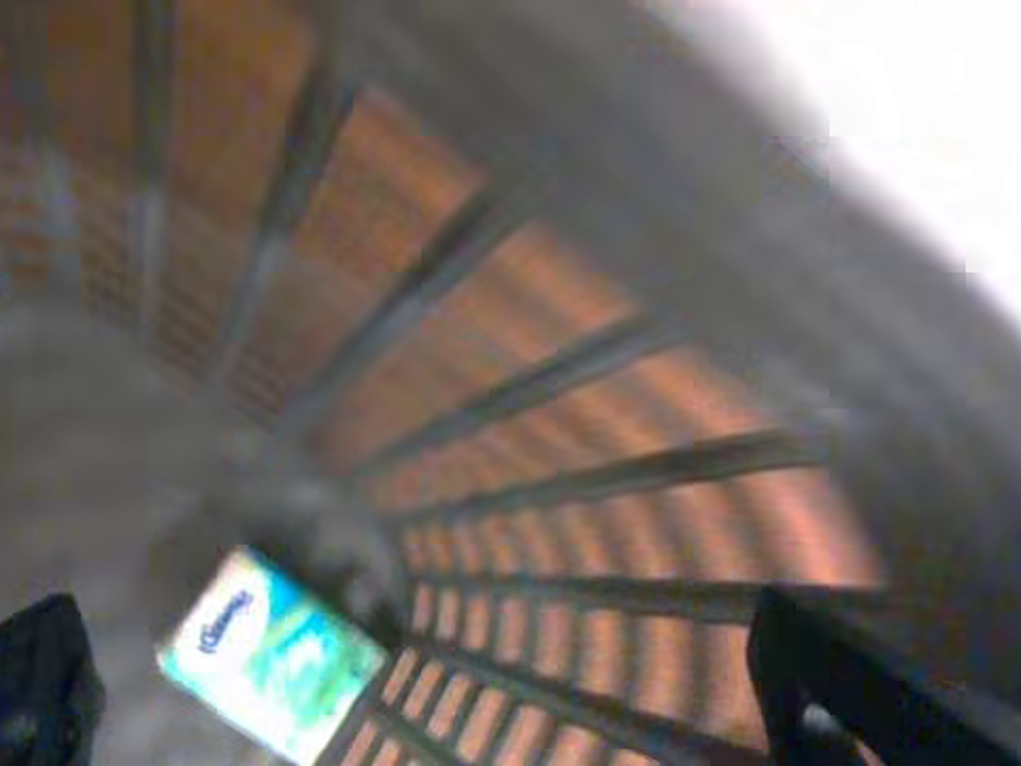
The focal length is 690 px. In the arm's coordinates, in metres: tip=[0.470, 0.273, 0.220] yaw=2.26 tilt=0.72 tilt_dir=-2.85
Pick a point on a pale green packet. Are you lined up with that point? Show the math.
Pale green packet: at (262, 652)
Going straight down, the gripper lands at: (256, 556)
Offset right in the picture: about 0.004 m
Offset up in the picture: about -0.037 m
Picture right, in the arm's axes = (cos(yaw), sin(yaw)) = (cos(2.26), sin(2.26)) = (-0.636, 0.772)
Picture up, in the arm's axes = (-sin(yaw), cos(yaw)) = (-0.772, -0.636)
Move = offset right * picture right + offset up * picture up = 0.004 * (-0.636, 0.772) + (-0.037) * (-0.772, -0.636) = (0.026, 0.027) m
Target = tip + move = (0.470, 0.273) + (0.026, 0.027) = (0.496, 0.300) m
Distance to move = sqrt(0.026^2 + 0.027^2) = 0.037 m
Lined up (within 0.02 m)? 0.037 >= 0.02, so no
